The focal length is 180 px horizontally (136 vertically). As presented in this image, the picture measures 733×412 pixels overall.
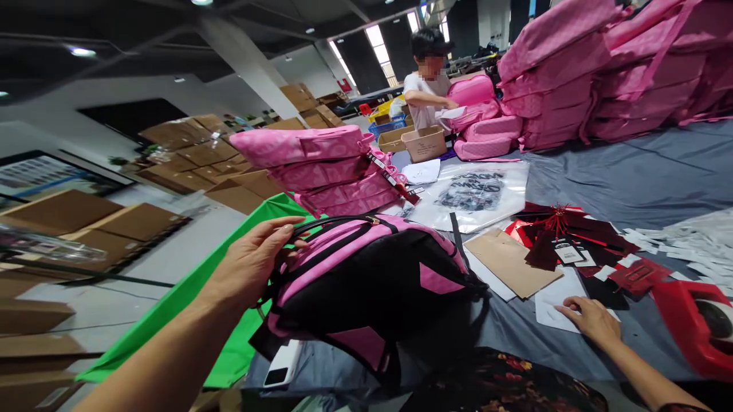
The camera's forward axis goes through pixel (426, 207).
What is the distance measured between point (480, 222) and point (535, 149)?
778 mm

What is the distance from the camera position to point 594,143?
3.349 feet

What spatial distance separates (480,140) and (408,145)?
46.3 centimetres

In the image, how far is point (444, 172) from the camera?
111.8 cm

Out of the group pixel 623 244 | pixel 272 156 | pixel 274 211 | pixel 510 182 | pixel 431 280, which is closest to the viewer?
pixel 431 280

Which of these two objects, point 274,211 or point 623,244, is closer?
point 623,244

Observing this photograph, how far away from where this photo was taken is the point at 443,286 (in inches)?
13.88

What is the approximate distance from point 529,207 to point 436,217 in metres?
0.396

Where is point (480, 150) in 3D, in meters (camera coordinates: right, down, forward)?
(0.328, -0.457, 1.094)

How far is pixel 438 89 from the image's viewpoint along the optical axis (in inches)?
47.80

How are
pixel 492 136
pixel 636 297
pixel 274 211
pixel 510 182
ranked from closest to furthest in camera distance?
pixel 636 297
pixel 510 182
pixel 492 136
pixel 274 211

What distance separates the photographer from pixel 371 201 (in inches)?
37.99

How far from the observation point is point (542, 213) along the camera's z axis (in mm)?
710

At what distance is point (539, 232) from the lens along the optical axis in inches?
23.86

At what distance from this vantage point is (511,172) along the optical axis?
93.4 cm

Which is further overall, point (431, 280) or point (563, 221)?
point (563, 221)

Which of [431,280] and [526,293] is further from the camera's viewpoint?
[526,293]

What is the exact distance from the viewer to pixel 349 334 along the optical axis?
25.3cm

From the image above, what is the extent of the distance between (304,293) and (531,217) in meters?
0.749

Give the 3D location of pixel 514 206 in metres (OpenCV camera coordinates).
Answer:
(0.379, -0.005, 0.776)

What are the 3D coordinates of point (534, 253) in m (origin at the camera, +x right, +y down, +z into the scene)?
(0.347, 0.198, 0.578)

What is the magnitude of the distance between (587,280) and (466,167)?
89.2 cm

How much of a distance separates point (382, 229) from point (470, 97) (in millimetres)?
1307
